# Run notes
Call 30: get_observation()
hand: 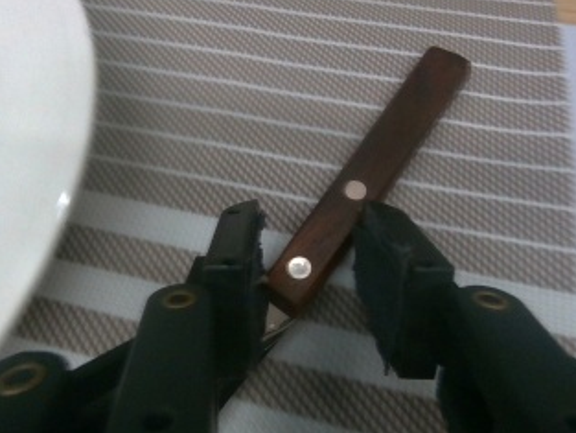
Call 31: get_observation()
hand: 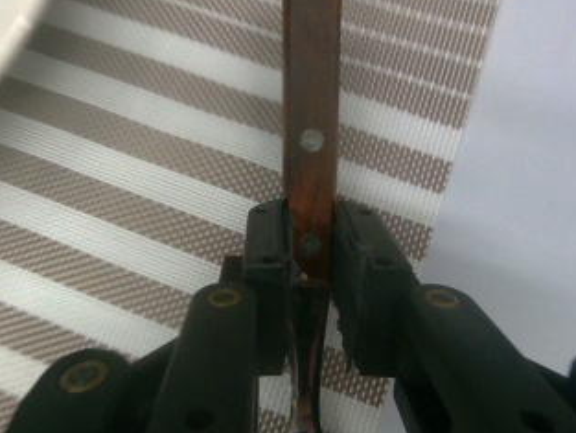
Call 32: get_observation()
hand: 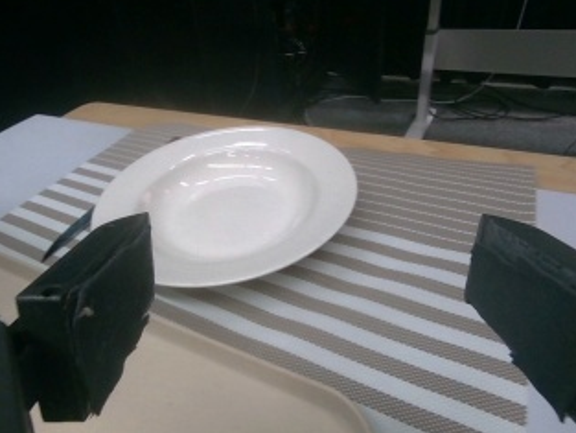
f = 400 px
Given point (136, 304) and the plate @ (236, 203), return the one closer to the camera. Of point (136, 304) and the plate @ (236, 203), the one in front from the camera's view is point (136, 304).
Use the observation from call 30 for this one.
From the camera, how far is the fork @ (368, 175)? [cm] The depth of the fork @ (368, 175) is 10.4 cm.
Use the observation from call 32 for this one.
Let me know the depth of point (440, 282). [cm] The picture puts point (440, 282) at a depth of 27.4 cm.
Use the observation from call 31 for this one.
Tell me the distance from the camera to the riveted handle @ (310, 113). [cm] The distance from the camera to the riveted handle @ (310, 113) is 8.5 cm.
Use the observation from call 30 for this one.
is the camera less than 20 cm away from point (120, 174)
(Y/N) Y
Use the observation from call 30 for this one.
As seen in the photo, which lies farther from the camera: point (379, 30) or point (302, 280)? Between point (379, 30) and point (302, 280), the greater distance from the camera belongs to point (379, 30).
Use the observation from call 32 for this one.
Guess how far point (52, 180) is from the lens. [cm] From where the picture was taken, point (52, 180) is about 43.1 cm away.
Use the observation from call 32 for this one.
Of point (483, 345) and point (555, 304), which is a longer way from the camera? Checking point (483, 345) against point (555, 304), the farther from the camera turns out to be point (483, 345).
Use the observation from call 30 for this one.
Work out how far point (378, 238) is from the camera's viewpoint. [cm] Point (378, 238) lies at roughly 8.1 cm from the camera.
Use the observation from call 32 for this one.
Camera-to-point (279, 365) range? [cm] Along the camera's viewing axis, point (279, 365) is 22.2 cm out.
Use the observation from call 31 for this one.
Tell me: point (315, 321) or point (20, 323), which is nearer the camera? Comparing point (315, 321) with point (20, 323), the nearer to the camera is point (315, 321).
